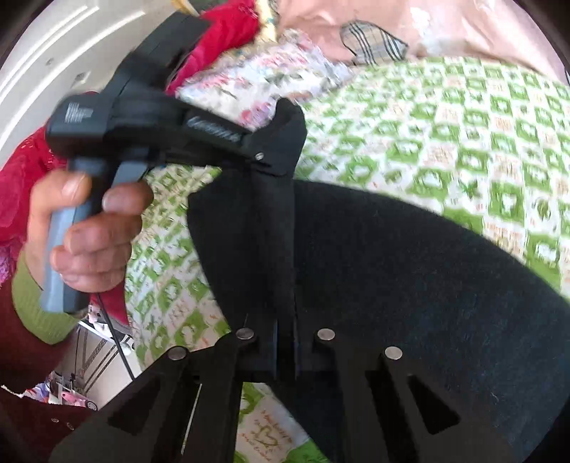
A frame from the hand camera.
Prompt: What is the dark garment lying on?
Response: It is lying on a green-and-white patterned sheet.

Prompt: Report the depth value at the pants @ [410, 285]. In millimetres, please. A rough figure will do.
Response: ~110 mm

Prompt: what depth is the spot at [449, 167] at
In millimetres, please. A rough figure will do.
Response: ~159 mm

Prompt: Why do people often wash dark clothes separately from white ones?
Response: To stop dye from staining the whites

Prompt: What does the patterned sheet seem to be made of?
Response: It seems to be made of printed woven fabric, perhaps cotton.

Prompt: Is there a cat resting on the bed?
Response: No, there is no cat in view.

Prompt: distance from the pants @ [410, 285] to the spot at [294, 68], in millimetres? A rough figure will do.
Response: ~527 mm

